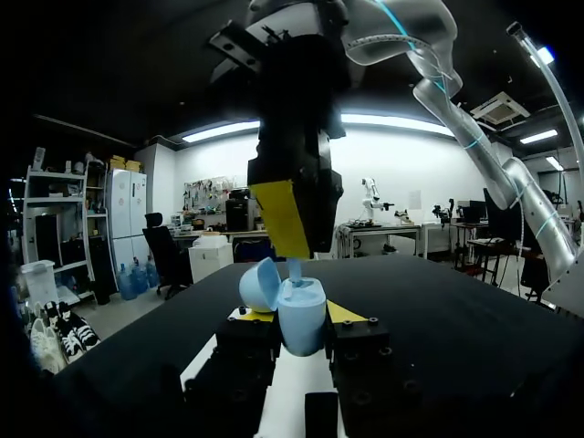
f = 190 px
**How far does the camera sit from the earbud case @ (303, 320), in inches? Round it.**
3 in from the camera.

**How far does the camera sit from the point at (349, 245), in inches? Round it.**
91 in from the camera.

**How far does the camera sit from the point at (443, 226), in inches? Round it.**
96 in from the camera.

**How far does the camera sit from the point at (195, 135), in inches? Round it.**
107 in from the camera.

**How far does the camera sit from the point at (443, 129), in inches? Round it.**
102 in from the camera.

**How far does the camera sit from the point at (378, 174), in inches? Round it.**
116 in from the camera.

